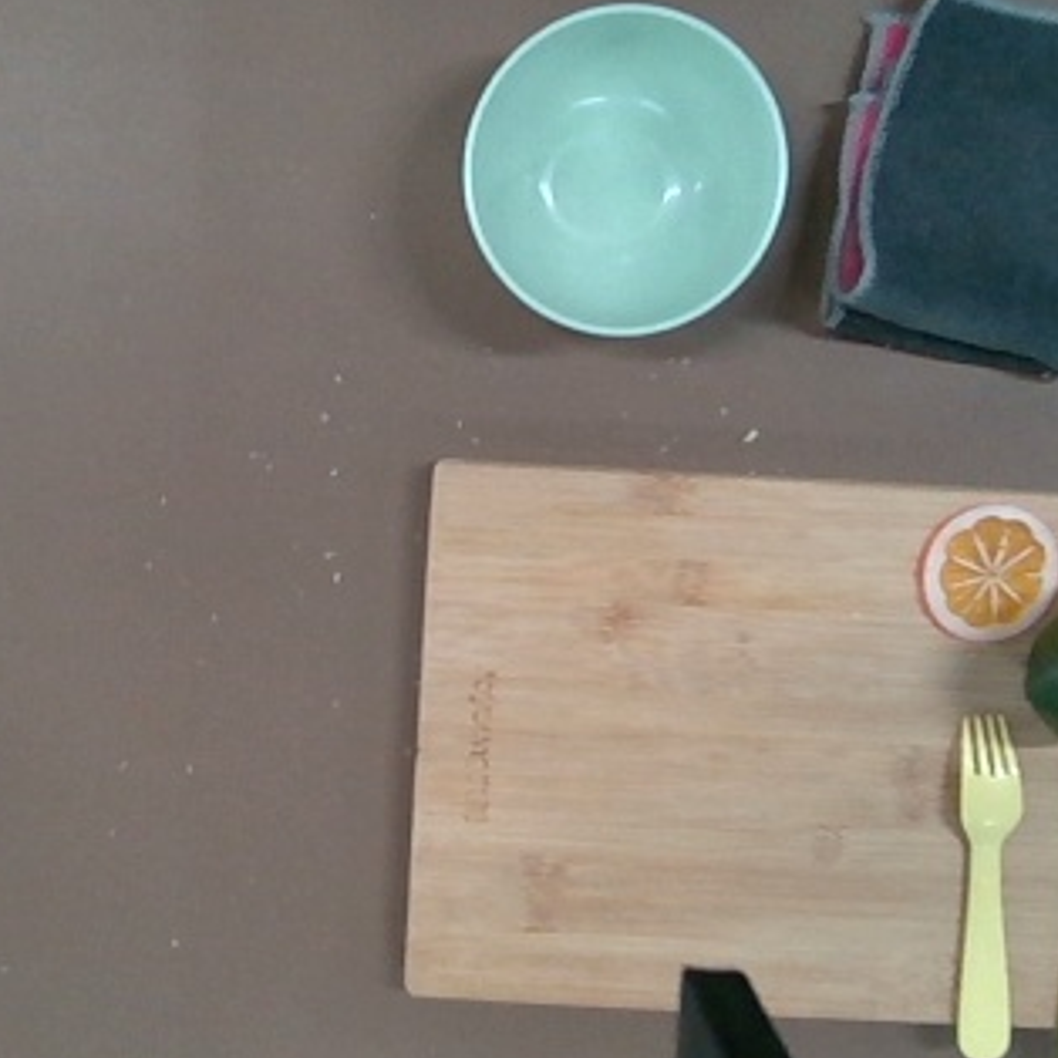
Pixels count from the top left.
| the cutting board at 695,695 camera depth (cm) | 55.1 |
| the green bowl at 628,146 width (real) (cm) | 11.7 |
